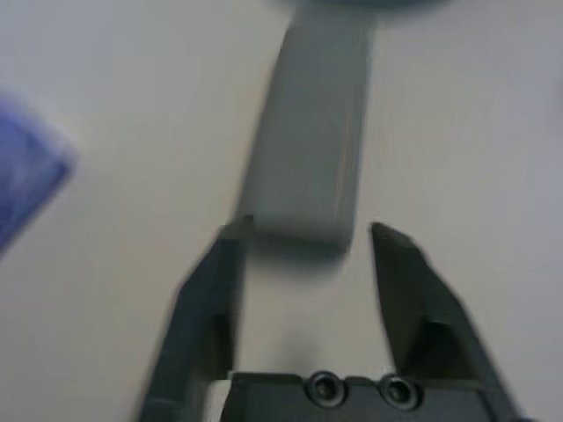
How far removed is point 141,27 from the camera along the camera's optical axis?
0.955 feet

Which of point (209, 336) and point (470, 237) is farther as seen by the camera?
point (470, 237)

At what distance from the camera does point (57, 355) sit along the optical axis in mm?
175

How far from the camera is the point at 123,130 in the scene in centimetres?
24.0

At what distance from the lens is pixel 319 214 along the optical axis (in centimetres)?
16.7

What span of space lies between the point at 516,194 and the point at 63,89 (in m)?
0.32

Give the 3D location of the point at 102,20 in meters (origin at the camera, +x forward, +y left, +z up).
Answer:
(0.300, 0.156, 0.169)

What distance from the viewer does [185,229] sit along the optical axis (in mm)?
201

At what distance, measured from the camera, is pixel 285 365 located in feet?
0.54

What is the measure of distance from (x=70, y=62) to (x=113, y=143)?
0.338 feet

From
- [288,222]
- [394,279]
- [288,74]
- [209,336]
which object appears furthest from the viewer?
[288,74]

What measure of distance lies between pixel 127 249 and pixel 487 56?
10.73 inches

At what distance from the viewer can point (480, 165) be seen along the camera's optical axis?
20.3 cm

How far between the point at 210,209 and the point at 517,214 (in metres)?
0.17

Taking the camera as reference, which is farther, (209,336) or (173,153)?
(173,153)

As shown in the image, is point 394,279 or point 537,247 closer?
point 394,279

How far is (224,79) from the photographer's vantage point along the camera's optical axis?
254 mm

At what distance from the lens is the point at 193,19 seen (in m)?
0.29

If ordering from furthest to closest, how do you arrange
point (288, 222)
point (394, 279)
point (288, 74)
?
point (288, 74), point (288, 222), point (394, 279)

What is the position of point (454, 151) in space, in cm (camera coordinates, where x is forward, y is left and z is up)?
(20.9, -10.5, 3.8)

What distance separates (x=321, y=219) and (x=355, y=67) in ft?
0.35

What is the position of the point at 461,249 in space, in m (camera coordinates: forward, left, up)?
(0.182, -0.095, -0.019)

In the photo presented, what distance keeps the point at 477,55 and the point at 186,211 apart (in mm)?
228
